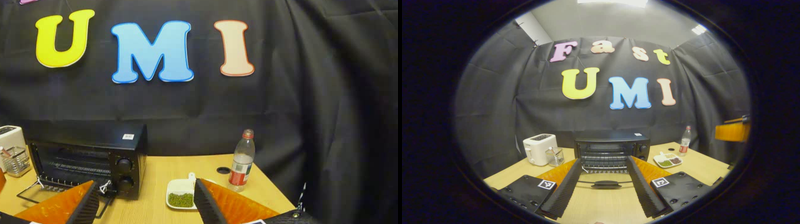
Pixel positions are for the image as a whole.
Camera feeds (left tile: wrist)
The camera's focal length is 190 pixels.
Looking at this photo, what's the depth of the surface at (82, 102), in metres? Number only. 0.686
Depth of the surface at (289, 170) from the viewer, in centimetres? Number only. 86.2
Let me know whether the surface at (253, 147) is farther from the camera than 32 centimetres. Yes
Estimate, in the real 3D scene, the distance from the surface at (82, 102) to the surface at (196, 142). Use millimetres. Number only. 524
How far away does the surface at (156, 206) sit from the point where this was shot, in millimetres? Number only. 434
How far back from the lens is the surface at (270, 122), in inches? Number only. 33.7
